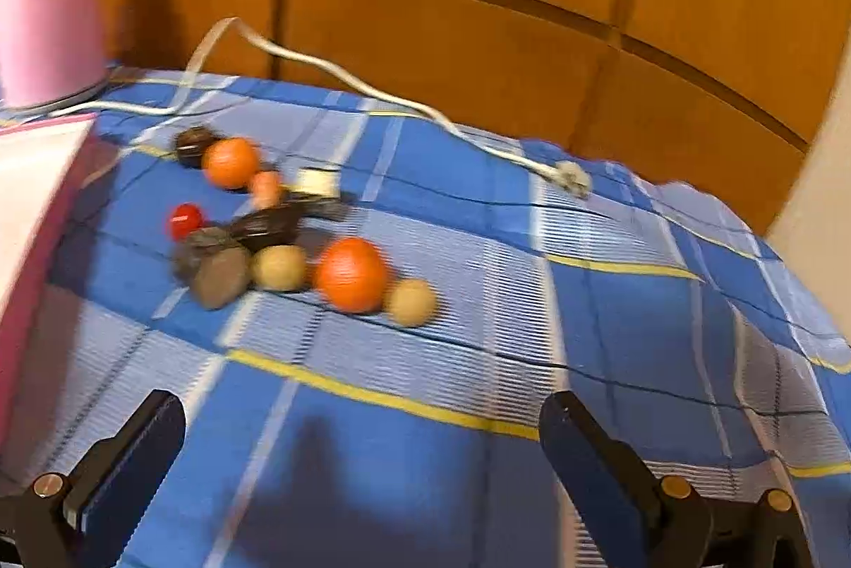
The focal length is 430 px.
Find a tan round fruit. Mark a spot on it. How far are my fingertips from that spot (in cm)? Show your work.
Where the fingertips would meet: pixel (366, 385), depth ≈ 12.9 cm
Tan round fruit: pixel (411, 302), depth ≈ 22.1 cm
Ahead = object depth - fingertip depth = 22.1 - 12.9 = 9.2 cm
Right of the fingertips ≈ 2.4 cm
Down from the fingertips ≈ -1.8 cm
Total distance = √(ahead² + right² + down²) = √(9.2² + 2.4² + (-1.8)²) = 9.7 cm
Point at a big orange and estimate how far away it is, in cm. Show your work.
Location: (353, 273)
Edges: (340, 309), (364, 239)
Apparent size = √((364 - 340)² + (309 - 239)²) = 74 px
Physical size ≈ 3.7 cm
Distance from the camera = focal length × physical size / apparent size = 430 × 3.7 / 74 = 21.5 cm
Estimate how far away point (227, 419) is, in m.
0.17
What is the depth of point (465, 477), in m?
0.17
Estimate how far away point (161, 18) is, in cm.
47.2
